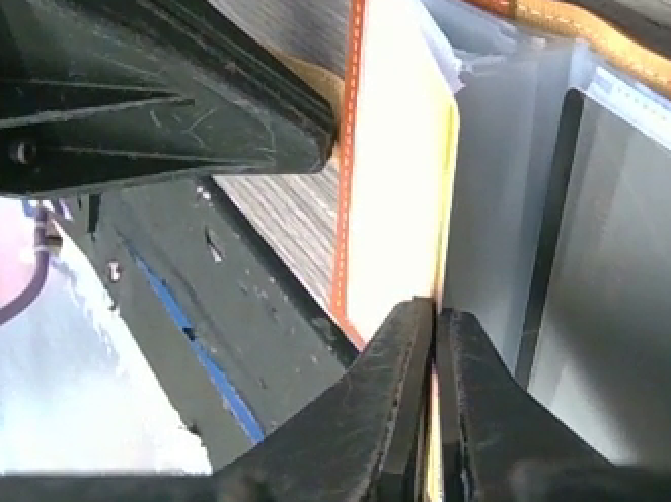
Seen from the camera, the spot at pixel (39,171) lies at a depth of 222 millimeters.
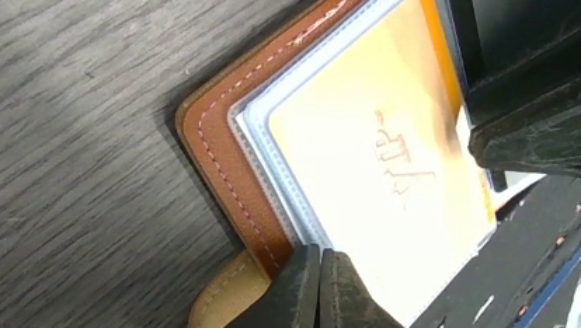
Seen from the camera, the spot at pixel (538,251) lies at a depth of 245 millimeters.
